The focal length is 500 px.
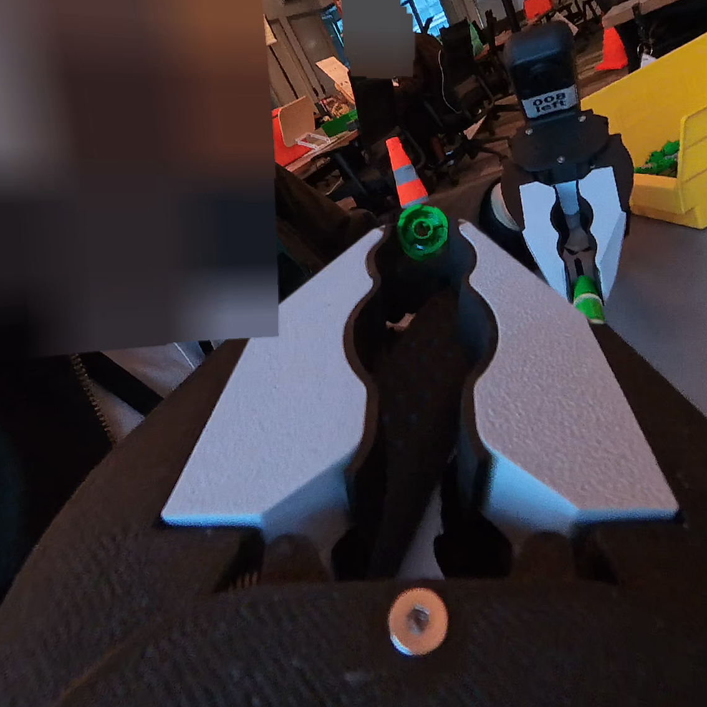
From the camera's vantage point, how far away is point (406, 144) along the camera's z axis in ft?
9.037

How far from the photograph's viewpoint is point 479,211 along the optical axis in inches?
17.98

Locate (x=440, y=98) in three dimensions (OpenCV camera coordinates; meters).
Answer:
(0.578, -1.697, 3.015)

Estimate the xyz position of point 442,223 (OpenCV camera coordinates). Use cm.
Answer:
(2.8, -4.0, 14.4)

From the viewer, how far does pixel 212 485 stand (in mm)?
75

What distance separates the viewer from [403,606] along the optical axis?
5.7 centimetres

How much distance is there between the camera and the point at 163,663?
0.056 m

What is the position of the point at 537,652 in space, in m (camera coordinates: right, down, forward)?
(0.018, 0.028, 0.051)

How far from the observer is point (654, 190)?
36.8cm

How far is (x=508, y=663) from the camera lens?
5.1 cm

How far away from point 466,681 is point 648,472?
37mm

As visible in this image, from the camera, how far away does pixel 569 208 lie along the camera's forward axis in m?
0.350

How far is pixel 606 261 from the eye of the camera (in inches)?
11.50
